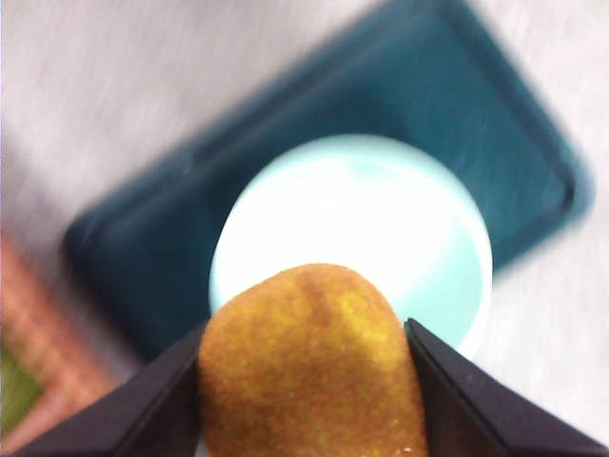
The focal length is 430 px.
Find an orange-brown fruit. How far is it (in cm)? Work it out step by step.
Pixel: (307, 373)
Edges: (199, 360), (411, 360)
Apparent span = 411 - 199 = 212 px
Actual span ~ 5.0 cm
Depth = focal length * actual span / apparent span = 430 * 5.0 / 212 = 10.1 cm
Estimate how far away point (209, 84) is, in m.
0.25
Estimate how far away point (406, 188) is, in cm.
21.2
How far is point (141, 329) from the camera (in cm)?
24.8
